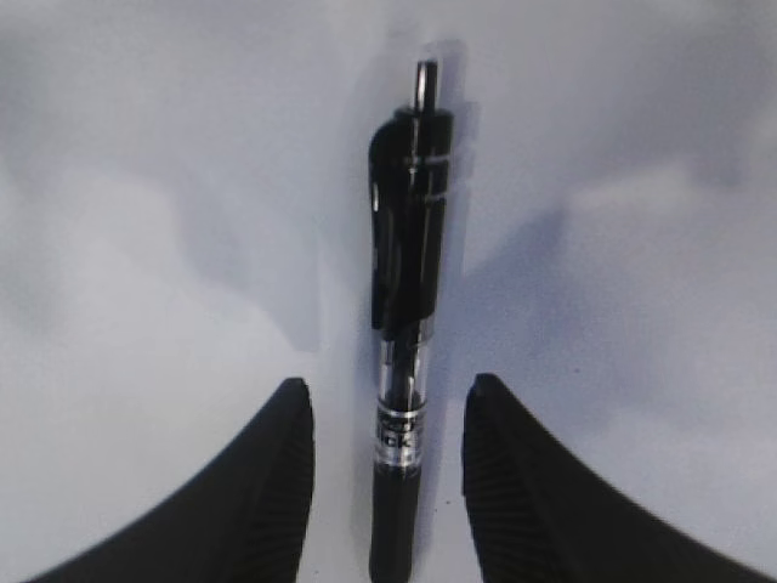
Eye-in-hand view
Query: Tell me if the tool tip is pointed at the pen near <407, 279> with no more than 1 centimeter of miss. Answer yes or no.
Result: No.
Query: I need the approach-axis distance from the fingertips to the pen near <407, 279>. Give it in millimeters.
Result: 12 millimeters.
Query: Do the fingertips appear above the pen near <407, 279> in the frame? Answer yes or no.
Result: No.
